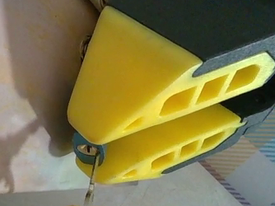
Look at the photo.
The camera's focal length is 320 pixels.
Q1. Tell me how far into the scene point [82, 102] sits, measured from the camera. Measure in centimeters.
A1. Approx. 10.1 centimeters

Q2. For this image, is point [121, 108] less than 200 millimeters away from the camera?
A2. Yes

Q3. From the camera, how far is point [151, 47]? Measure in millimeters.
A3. Approx. 92 millimeters

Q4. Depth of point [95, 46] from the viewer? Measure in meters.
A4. Approx. 0.101 meters

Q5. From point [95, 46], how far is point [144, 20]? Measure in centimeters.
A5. Approx. 1.7 centimeters

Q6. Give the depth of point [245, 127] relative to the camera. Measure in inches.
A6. Approx. 5.5 inches

